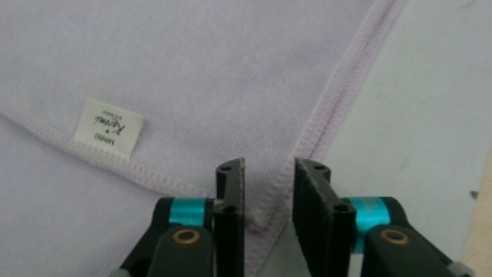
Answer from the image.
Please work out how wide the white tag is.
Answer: 19 millimeters.
